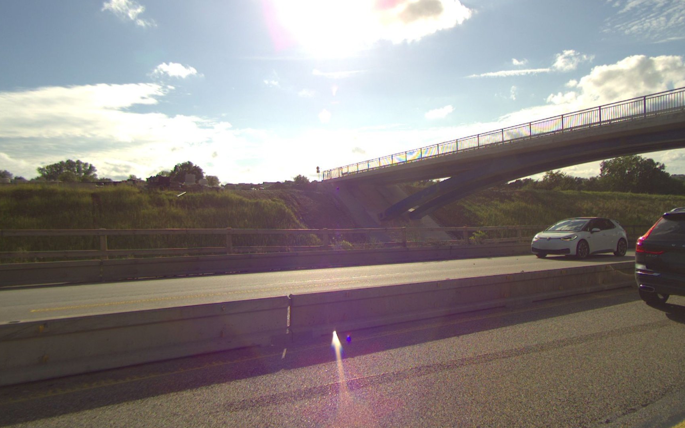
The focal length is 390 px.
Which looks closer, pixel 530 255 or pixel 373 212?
pixel 530 255

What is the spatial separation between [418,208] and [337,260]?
4108cm

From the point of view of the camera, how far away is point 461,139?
3579 centimetres

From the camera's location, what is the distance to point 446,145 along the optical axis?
3759 centimetres

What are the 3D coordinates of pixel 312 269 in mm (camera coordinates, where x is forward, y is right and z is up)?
(10541, -815, -1423)

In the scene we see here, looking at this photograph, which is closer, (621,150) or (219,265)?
(219,265)

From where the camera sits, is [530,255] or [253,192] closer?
[530,255]

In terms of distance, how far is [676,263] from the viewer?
17.6 feet

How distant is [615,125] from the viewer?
24.8m

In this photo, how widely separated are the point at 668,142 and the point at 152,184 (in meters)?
49.3

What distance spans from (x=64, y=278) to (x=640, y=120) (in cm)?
2908

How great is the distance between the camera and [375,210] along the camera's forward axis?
52.4 meters

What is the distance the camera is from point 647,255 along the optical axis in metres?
5.59

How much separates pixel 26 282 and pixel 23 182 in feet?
134

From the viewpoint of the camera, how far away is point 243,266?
37.4ft

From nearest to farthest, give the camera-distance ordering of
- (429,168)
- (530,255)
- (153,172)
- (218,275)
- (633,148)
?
1. (218,275)
2. (530,255)
3. (633,148)
4. (429,168)
5. (153,172)

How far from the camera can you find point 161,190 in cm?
4487

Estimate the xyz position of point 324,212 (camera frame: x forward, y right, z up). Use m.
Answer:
(50.68, -2.26, 0.20)

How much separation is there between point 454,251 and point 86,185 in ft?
143

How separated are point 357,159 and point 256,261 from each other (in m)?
40.4

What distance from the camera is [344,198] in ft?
182

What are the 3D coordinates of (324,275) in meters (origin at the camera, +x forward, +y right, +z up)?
(9.59, -0.44, -1.43)

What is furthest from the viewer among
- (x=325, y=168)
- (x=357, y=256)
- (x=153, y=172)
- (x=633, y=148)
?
(x=325, y=168)
